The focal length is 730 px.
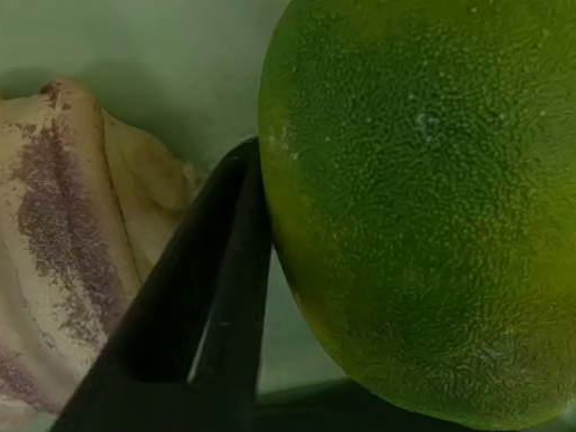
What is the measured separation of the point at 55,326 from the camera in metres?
0.132

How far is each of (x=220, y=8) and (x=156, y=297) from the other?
2.60 inches

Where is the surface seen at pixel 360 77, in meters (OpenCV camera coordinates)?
(0.009, -0.018, 0.091)

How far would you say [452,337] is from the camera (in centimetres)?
9.5

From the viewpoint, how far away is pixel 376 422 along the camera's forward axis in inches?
6.21

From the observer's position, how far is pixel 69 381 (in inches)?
5.54

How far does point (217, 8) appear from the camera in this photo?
0.457 ft

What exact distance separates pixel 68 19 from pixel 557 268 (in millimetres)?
103

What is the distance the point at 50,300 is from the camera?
0.129 m

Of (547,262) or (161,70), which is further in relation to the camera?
(161,70)

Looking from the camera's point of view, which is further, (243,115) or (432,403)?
(243,115)

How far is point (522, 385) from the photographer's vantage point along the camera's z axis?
0.099 meters

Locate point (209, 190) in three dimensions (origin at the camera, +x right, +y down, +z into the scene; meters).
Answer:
(-0.011, -0.004, 0.114)

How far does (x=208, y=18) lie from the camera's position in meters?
0.140

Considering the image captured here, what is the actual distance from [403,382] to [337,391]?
0.070 meters

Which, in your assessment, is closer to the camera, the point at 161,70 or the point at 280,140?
the point at 280,140

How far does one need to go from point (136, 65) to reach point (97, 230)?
0.123 ft

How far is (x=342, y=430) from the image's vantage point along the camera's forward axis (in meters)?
0.160

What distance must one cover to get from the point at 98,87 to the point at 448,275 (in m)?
0.089

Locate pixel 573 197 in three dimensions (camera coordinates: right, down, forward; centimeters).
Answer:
(3.6, -0.2, 8.7)

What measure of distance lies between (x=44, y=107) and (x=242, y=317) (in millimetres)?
58
